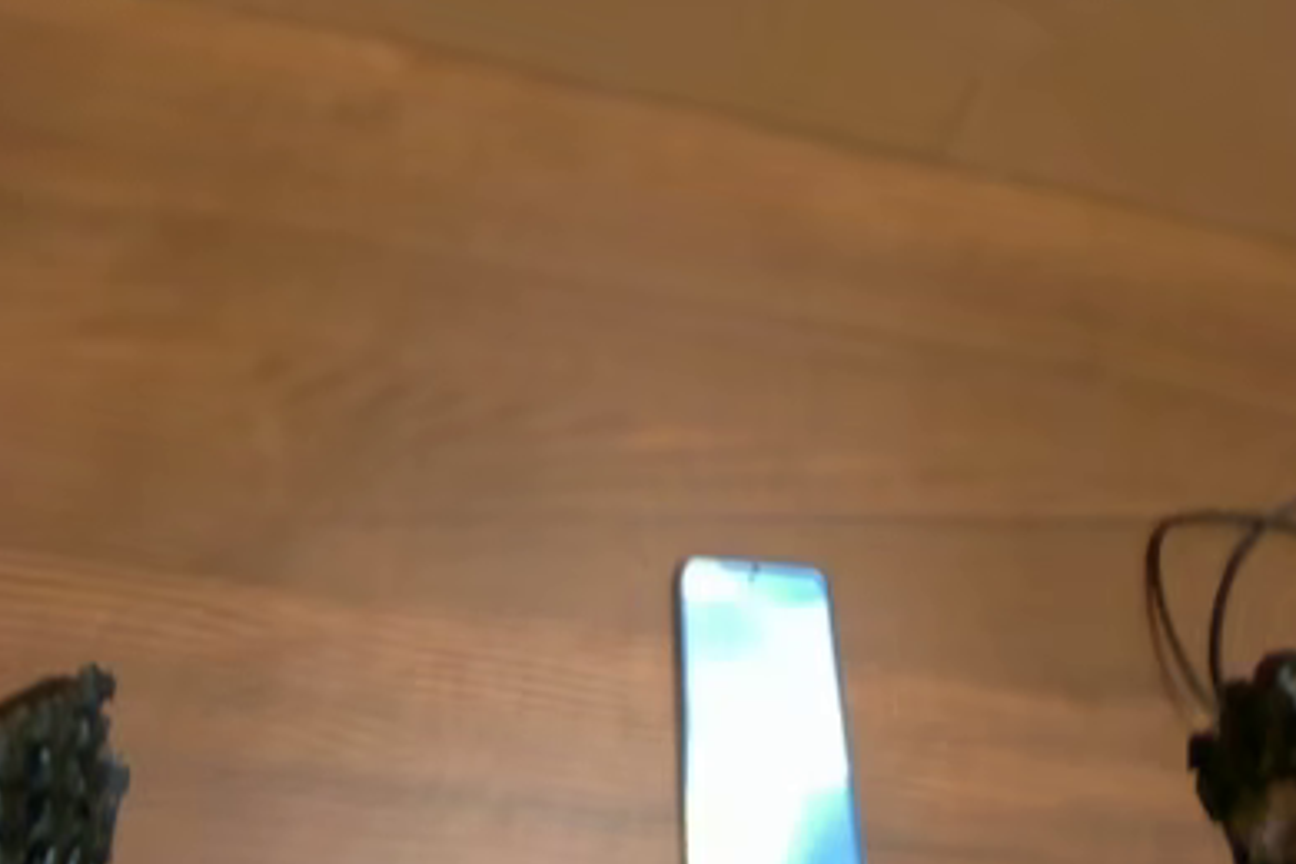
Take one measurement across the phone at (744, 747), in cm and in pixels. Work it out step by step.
Actual span ≈ 7.5 cm
Endpoints: (683, 750), (846, 743)
Span in pixels = √((846 - 683)² + (750 - 743)²) = 163 px
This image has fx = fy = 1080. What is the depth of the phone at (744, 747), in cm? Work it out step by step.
Depth = focal length · actual span / span in pixels = 1080 · 7.5 / 163 = 49.7 cm
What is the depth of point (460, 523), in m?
0.51
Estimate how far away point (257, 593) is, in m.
0.47
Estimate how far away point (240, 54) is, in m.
0.65
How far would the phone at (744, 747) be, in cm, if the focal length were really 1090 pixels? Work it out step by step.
Depth = focal length · actual span / span in pixels = 1090 · 7.5 / 163 = 50.2 cm
